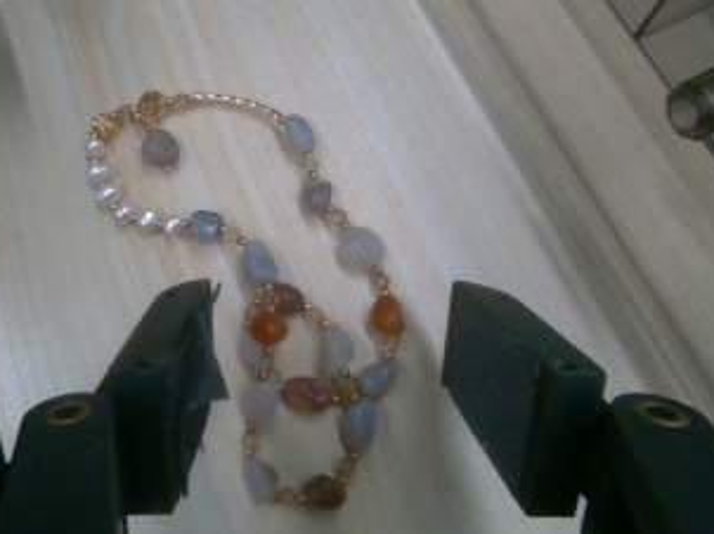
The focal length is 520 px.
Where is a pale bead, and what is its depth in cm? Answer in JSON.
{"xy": [358, 249], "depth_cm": 12.6}
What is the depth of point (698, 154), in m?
0.128
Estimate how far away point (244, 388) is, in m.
0.119
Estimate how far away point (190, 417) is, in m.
0.080
